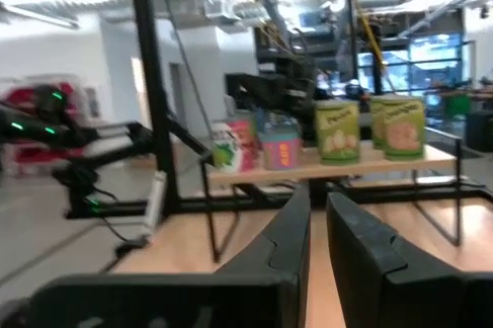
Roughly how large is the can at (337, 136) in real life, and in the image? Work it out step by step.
Physical size ≈ 10.1 cm
Endpoints: (337, 100), (337, 164)
Size in the image = 164 - 100 = 64 px
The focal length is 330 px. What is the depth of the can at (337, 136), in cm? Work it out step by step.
Distance = focal length × physical size / size in the image = 330 × 10.1 / 64 = 52.1 cm
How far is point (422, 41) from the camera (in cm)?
522.9
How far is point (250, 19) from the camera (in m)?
5.132
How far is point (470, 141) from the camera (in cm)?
487.1
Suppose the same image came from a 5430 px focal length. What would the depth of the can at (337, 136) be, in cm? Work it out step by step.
Distance = focal length × physical size / size in the image = 5430 × 10.1 / 64 = 856.9 cm
